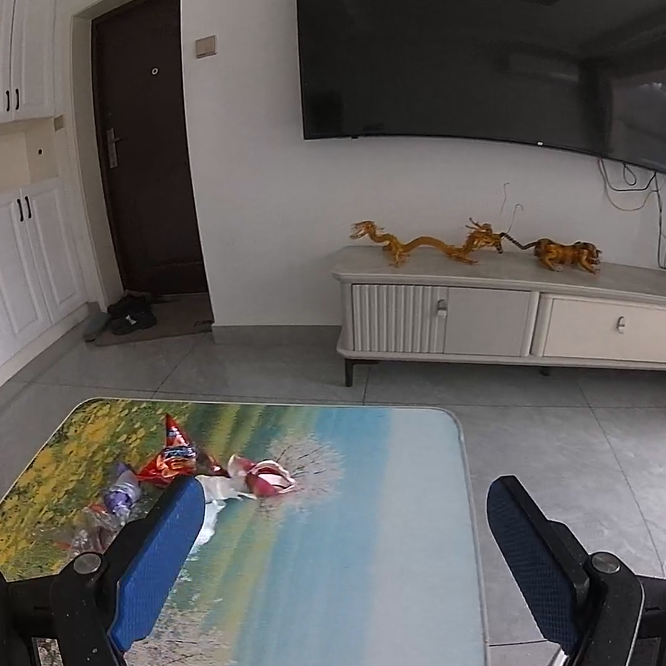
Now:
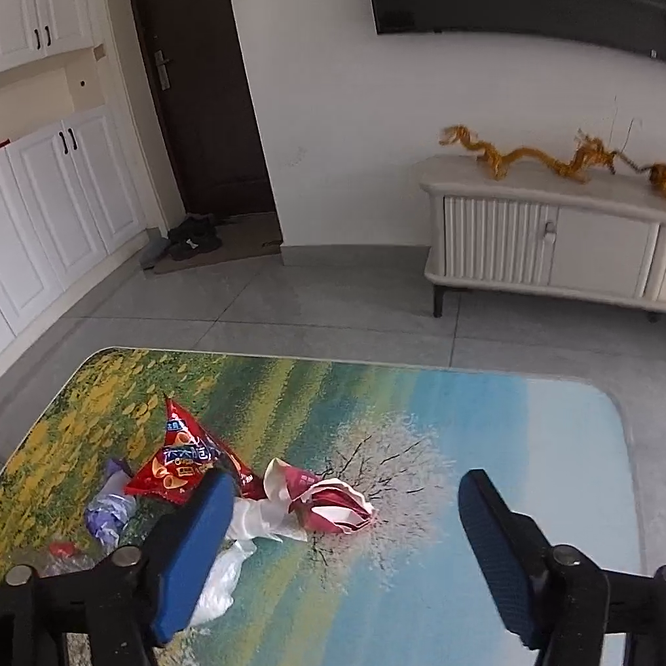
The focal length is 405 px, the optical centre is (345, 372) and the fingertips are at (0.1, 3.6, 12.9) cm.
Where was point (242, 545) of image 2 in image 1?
[217, 502]
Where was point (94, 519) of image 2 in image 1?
[114, 497]
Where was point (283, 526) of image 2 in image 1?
[241, 490]
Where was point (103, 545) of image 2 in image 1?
[119, 517]
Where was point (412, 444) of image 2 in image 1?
[316, 448]
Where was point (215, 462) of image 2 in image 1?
[197, 458]
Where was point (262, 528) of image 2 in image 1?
[230, 491]
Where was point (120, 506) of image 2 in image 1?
[132, 490]
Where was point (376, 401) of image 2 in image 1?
[293, 426]
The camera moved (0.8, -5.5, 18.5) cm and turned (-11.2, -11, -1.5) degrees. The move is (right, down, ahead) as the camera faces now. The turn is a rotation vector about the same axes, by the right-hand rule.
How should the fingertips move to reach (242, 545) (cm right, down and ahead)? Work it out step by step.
Match in image 1: (217, 502)
Lens distortion: significant, but it mostly cancels in the depth
With the camera's turn undone = (217, 502) rotated by (11.2, 11, 1.5) degrees = (300, 413)
Parallax in y = 413 − 545 = -132 px
Pixels from centre = 413 − 372 = 41 px
Depth = (focal length × move down − pixels from centre × move ahead) ÷ parallax = (405 × (-5.5) − 41 × 18.5) ÷ (-132) = (-2227.5 − 758.5) ÷ (-132) = -2986 ÷ (-132) = 22.6 cm
Right of the camera ≈ -6.3 cm
Down from the camera ≈ 10.6 cm
Offset = (right, down, depth) − fingertips = (-6.3, 10.6, 22.6) − (0.1, 3.6, 12.9) = (-6.4, 7.0, 9.7) cm
Between the fingers? no
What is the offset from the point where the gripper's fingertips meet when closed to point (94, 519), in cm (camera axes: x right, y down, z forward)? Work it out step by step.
Match in image 1: (114, 497)
Lens distortion: significant, but it mostly cancels in the depth
With the camera's turn undone = (114, 497) rotated by (11.2, 11, 1.5) degrees = (212, 403)
Parallax in x = 212 − 94 = 118 px
Pixels from centre = 212 − 345 = -133 px
Depth = (focal length × move right − pixels from centre × move ahead) ÷ parallax = (405 × 0.8 − (-133) × 18.5) ÷ 118 = (324 − (-2460.5)) ÷ 118 = 2784.5 ÷ 118 = 23.6 cm
Right of the camera ≈ -18.1 cm
Down from the camera ≈ 10.6 cm
Offset = (right, down, depth) − fingertips = (-18.1, 10.6, 23.6) − (0.1, 3.6, 12.9) = (-18.2, 7.0, 10.7) cm
Between the fingers? no
